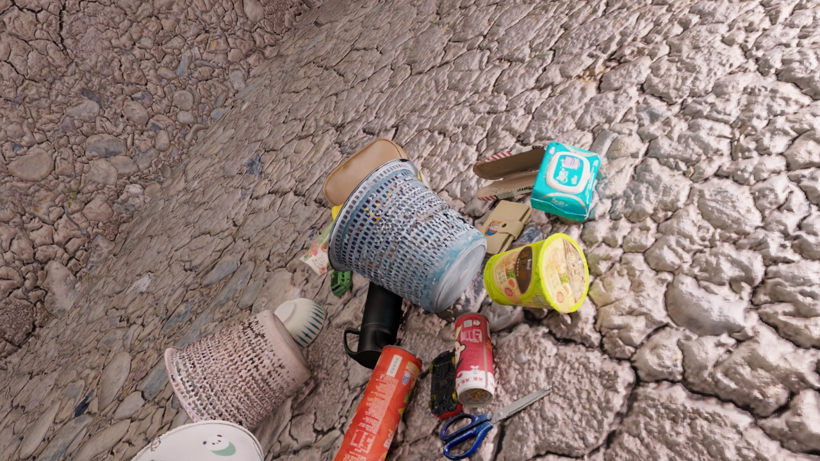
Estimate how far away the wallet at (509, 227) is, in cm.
103.4
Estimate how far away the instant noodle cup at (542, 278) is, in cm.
86.1
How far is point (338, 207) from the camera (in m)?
1.22
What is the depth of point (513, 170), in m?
1.03
